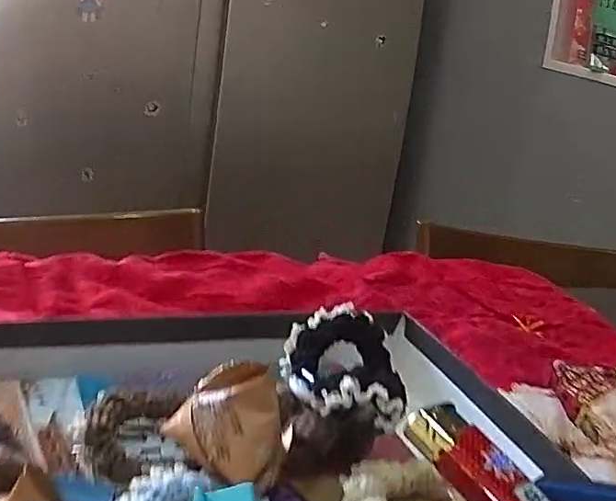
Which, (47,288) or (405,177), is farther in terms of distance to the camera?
(405,177)

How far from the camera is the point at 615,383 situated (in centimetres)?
48.1

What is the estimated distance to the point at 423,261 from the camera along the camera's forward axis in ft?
2.070

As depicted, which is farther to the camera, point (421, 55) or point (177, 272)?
point (421, 55)

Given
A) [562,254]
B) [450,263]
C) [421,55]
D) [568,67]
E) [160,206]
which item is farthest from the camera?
[421,55]

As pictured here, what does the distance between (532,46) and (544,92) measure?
0.102 metres

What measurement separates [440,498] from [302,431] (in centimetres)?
7.0

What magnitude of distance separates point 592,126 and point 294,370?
1.085 meters

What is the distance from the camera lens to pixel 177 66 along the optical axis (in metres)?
1.296

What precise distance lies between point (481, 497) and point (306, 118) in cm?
131.1

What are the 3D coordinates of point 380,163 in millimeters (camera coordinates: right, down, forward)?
(170, -203, 1578)

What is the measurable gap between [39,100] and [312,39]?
1.877ft

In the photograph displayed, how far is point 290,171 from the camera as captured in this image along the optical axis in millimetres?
1478

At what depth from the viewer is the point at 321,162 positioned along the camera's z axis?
1504 mm

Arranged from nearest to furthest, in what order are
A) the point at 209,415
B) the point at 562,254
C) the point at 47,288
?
the point at 209,415 < the point at 47,288 < the point at 562,254

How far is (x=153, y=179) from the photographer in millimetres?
1349

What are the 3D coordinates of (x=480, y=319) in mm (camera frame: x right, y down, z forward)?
(139, 51, 537)

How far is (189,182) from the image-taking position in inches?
54.55

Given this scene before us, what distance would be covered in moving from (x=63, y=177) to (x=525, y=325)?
98.9 cm

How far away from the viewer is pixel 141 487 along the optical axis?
0.240 meters

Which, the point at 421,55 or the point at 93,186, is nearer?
the point at 93,186

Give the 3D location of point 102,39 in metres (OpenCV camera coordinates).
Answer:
(-0.367, -0.407, 1.210)

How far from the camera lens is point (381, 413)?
297mm
